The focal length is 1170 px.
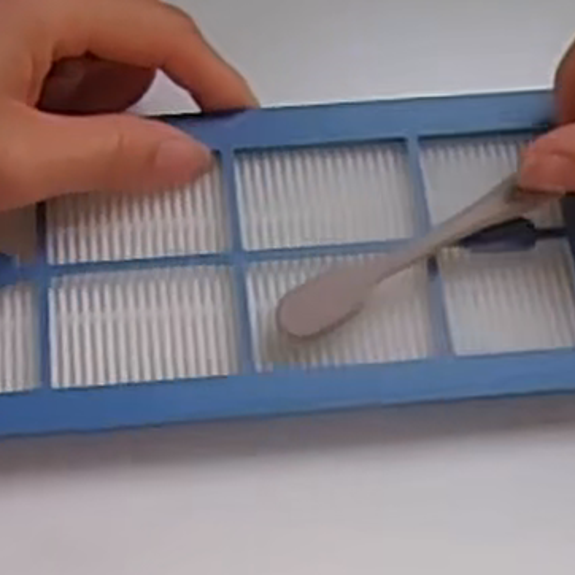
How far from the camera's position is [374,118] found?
0.34 meters

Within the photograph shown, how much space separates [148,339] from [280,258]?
1.65 inches

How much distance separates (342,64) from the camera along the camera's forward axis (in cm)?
42.2

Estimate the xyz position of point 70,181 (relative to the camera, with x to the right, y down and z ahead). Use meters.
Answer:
(-0.056, -0.027, 0.300)

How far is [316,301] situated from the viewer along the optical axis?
31.4cm

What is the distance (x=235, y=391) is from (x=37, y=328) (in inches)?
2.20

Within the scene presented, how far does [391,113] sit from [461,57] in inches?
3.93

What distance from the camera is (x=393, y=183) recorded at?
1.094ft

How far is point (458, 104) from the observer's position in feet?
1.12

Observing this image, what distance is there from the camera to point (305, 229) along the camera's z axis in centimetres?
32.7

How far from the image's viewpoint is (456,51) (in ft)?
1.40

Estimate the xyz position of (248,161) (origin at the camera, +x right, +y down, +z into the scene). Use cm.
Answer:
(-1.1, -3.6, 33.2)

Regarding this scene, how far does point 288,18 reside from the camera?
0.42 m

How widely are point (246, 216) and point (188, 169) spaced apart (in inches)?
0.83

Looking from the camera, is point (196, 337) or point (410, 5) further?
point (410, 5)

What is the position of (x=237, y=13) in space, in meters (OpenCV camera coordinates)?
(-0.018, -0.098, 0.413)

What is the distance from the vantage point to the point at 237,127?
33.4 cm

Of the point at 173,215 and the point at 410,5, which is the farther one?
the point at 410,5

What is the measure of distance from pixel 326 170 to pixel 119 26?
2.85 inches

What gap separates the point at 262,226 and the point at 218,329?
0.03 meters
